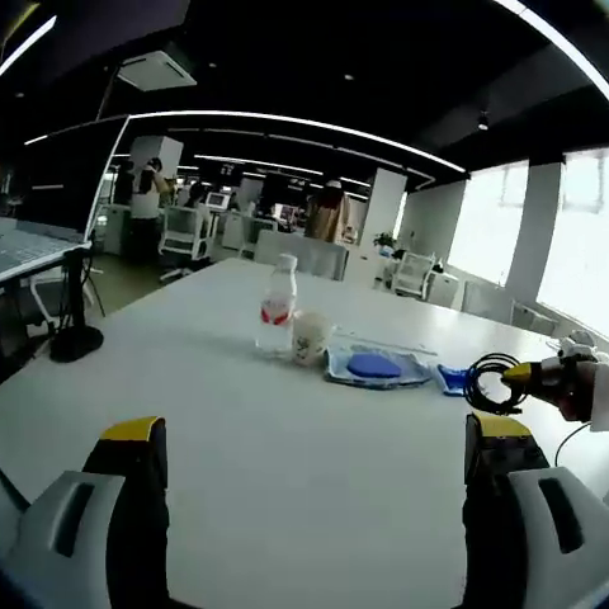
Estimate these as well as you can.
* **breadth of the paper cup:** 6.0cm
* **the paper cup tip-to-tip length:** 9.3cm
